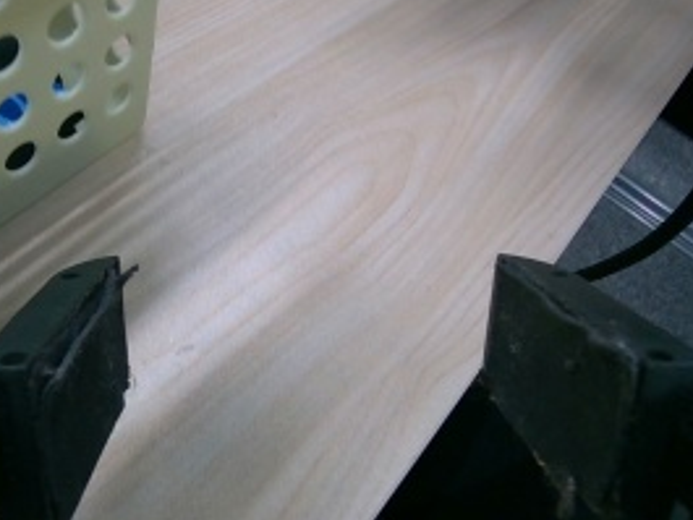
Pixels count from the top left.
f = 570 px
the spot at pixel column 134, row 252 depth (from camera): 0.143 meters
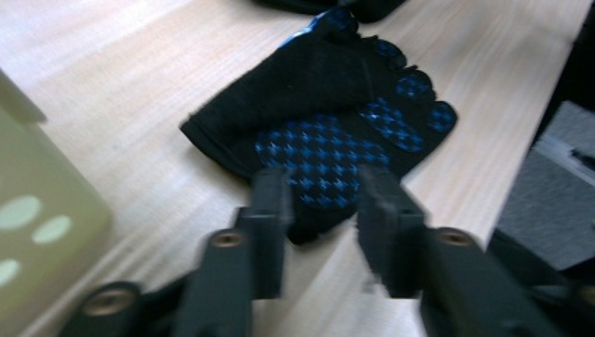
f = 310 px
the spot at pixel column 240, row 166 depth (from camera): 0.099 meters
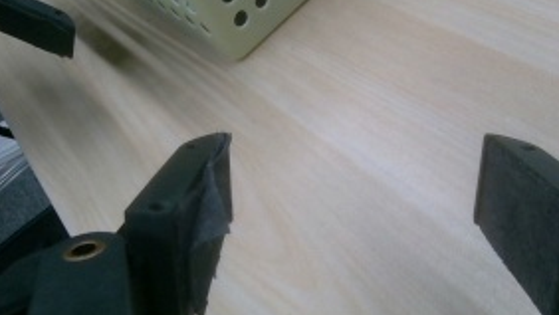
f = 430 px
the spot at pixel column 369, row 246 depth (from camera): 0.159 meters
